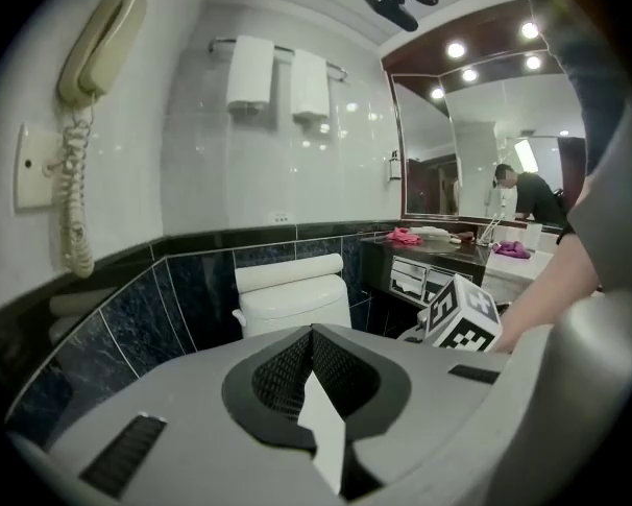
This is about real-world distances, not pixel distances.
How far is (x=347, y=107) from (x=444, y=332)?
0.901m

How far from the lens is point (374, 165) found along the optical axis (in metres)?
0.728

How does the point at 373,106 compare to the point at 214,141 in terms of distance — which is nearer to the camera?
the point at 214,141

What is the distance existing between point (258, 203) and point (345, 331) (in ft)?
1.673

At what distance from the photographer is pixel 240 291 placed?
0.469 metres

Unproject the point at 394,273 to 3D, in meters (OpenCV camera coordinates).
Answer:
(0.336, 0.091, 0.638)

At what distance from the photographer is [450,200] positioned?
0.804m

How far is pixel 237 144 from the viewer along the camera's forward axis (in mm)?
423

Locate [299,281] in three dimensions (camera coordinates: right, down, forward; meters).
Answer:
(-0.059, 0.103, 0.572)

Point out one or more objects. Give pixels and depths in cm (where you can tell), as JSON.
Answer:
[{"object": "tank", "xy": [290, 295], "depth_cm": 47.2}, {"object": "wall phone", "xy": [89, 76]}]

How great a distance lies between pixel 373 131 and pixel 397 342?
3.148ft

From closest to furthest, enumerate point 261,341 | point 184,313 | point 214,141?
point 261,341, point 214,141, point 184,313

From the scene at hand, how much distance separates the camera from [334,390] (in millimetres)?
81

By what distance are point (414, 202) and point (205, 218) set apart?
1081mm

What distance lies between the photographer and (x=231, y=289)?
20.37 inches

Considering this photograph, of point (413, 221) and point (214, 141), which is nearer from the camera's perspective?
point (214, 141)

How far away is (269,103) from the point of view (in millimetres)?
430

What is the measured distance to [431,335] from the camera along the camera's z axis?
0.143 m
